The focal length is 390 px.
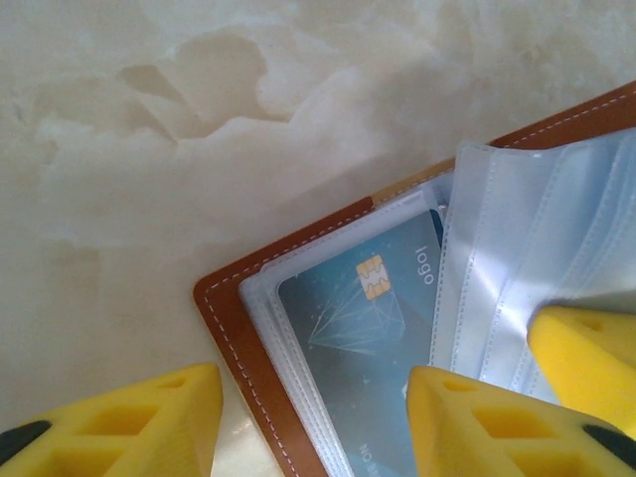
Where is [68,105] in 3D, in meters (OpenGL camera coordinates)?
(-0.057, 0.032, -0.090)

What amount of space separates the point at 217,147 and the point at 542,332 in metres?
0.11

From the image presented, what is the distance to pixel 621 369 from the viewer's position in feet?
0.28

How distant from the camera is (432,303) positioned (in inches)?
4.91

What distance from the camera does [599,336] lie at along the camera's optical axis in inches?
3.82

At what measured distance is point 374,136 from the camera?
0.14 meters

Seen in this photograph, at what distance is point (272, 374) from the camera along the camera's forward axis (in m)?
0.11

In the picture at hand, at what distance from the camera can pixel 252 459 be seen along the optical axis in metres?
0.11

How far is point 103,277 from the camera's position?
9.3 centimetres

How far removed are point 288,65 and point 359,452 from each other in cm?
11.9

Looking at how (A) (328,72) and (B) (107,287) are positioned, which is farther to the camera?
(A) (328,72)

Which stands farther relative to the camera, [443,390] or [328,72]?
[328,72]

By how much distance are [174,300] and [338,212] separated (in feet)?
0.18

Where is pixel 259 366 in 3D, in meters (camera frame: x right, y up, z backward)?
(-0.014, -0.034, -0.108)

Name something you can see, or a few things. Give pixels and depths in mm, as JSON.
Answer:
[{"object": "blue credit card", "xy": [374, 328], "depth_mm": 115}]

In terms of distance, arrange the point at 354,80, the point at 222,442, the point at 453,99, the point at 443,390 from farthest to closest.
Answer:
the point at 453,99, the point at 354,80, the point at 222,442, the point at 443,390

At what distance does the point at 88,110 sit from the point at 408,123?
0.10 metres

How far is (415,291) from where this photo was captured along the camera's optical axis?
12.0cm
